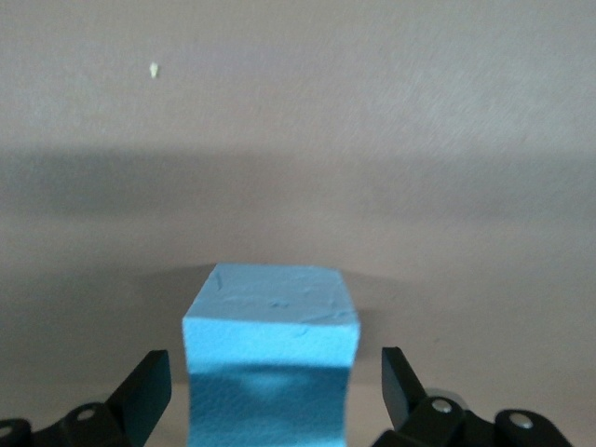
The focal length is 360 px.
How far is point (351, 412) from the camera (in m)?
0.20
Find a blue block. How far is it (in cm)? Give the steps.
Pixel: (272, 331)
Endpoints: (186, 355), (354, 355)
Size in pixels = 354 − 186 = 168 px
True size ≈ 5.9 cm
Distance = focal length × true size ÷ size in pixels = 360 × 5.9 ÷ 168 = 12.6 cm
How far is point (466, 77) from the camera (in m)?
0.16
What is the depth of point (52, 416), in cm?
18.8
